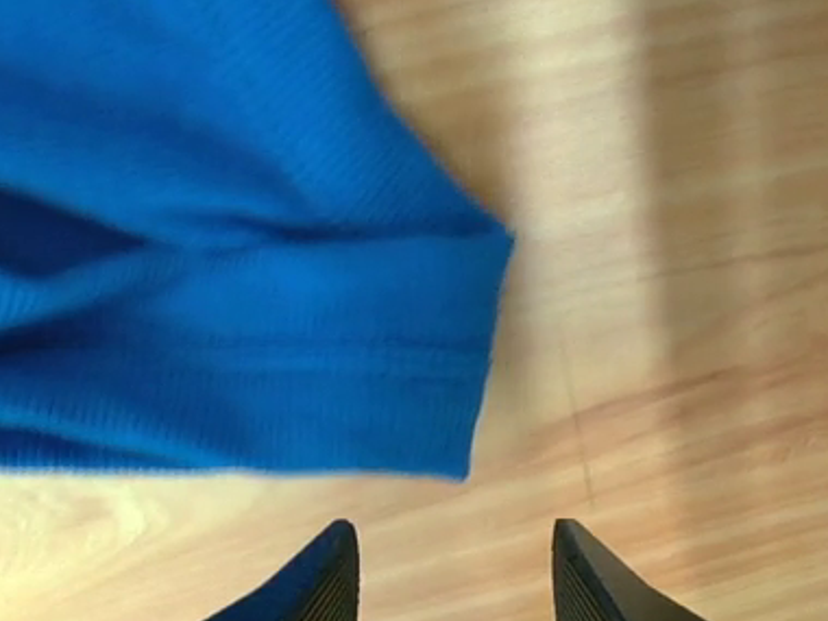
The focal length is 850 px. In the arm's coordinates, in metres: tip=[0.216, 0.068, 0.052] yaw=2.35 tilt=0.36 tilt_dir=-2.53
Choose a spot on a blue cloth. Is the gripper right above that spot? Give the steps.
Blue cloth: pixel (110, 214)
Going straight down, the gripper lands at: (447, 459)
Gap right in the picture ≈ -0.056 m
Gap up in the picture ≈ 0.053 m
Picture right, in the arm's axes = (cos(yaw), sin(yaw)) = (cos(2.35), sin(2.35)) = (-0.703, 0.711)
Picture up, in the arm's axes = (-sin(yaw), cos(yaw)) = (-0.711, -0.703)
Move = gap right × picture right + gap up × picture up = -0.056 × (-0.703, 0.711) + 0.053 × (-0.711, -0.703) = (0.002, -0.077) m
New position = tip + move = (0.216, 0.068) + (0.002, -0.077) = (0.218, -0.009) m
Length of the move = √(0.002² + (-0.077)²) = 0.077 m
Lined up (within 0.02 m)? 0.077 ≥ 0.02, so no
